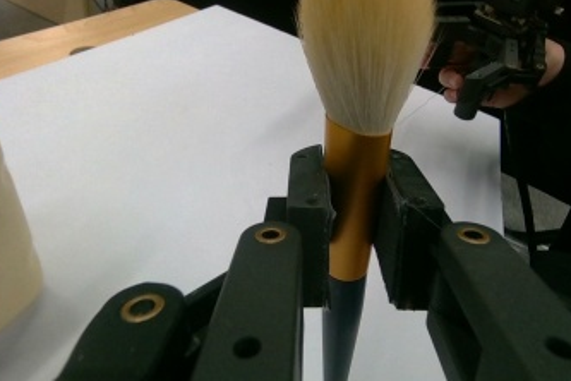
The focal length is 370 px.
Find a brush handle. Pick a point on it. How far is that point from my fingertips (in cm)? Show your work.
Where the fingertips would meet: pixel (343, 181), depth ≈ 11.2 cm
Brush handle: pixel (342, 316), depth ≈ 12.1 cm
Ahead = object depth - fingertip depth = 12.1 - 11.2 = 0.9 cm
Right of the fingertips ≈ 0.0 cm
Down from the fingertips ≈ 4.4 cm
Straight-line distance = sqrt(ahead^2 + right^2 + down^2) = sqrt(0.9^2 + 0.0^2 + 4.4^2) = 4.5 cm
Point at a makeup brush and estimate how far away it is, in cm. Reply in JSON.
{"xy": [367, 7], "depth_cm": 6.8}
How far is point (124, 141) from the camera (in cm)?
33.2
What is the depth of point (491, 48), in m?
0.33
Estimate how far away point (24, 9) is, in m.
1.87
